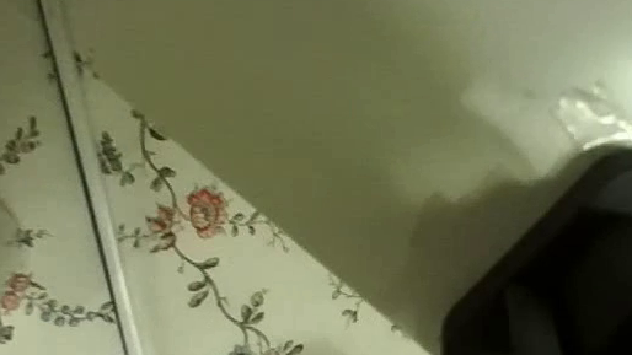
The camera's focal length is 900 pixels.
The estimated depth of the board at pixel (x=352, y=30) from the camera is 18 cm.
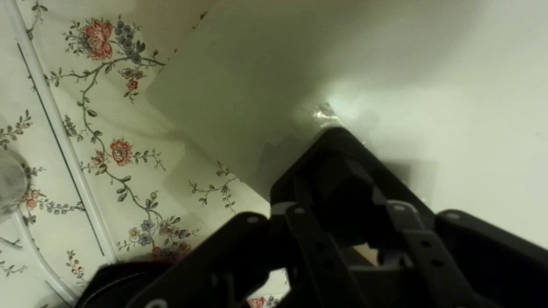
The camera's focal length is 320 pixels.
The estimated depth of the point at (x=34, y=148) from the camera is 33 cm.
